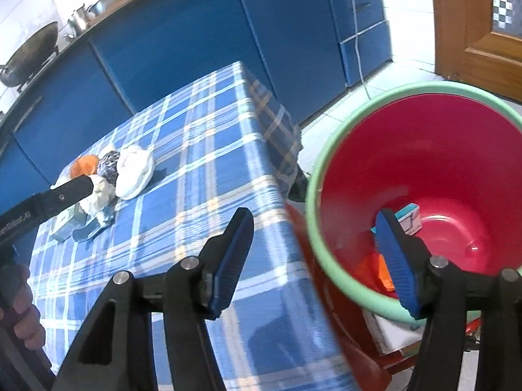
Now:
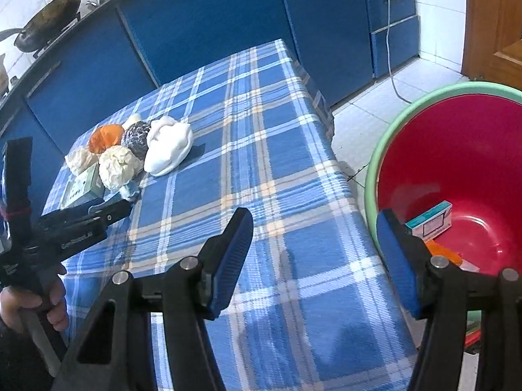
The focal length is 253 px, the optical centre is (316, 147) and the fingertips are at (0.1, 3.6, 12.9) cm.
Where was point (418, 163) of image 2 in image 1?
[373, 168]
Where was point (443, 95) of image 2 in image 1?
[389, 98]
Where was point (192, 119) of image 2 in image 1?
[157, 145]
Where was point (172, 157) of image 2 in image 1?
[138, 182]
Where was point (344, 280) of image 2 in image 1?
[269, 284]
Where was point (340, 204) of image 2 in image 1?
[270, 215]
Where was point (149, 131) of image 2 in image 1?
[119, 160]
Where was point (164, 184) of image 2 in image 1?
[133, 206]
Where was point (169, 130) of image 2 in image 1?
[134, 157]
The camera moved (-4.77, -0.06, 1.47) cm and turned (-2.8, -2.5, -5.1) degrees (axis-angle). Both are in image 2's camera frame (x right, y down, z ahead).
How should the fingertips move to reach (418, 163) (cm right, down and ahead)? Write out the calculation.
Match in image 1: (373, 168)
Lens distortion: too large to triangulate
Depth by eye ≈ 31.4 cm
Right of the camera ≈ 13.4 cm
Down from the camera ≈ 2.0 cm
Offset = (right, down, depth) - fingertips = (13.4, 2.0, 31.4) - (0.1, 3.6, 12.9) = (13.3, -1.6, 18.5) cm
Would closing now pinch that exact spot? no
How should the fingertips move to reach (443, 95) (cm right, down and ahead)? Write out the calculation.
Match in image 1: (389, 98)
Lens distortion: too large to triangulate
Depth by eye ≈ 26.2 cm
Right of the camera ≈ 14.7 cm
Down from the camera ≈ -6.1 cm
Offset = (right, down, depth) - fingertips = (14.7, -6.1, 26.2) - (0.1, 3.6, 12.9) = (14.6, -9.7, 13.3) cm
Would closing now pinch that exact spot? no
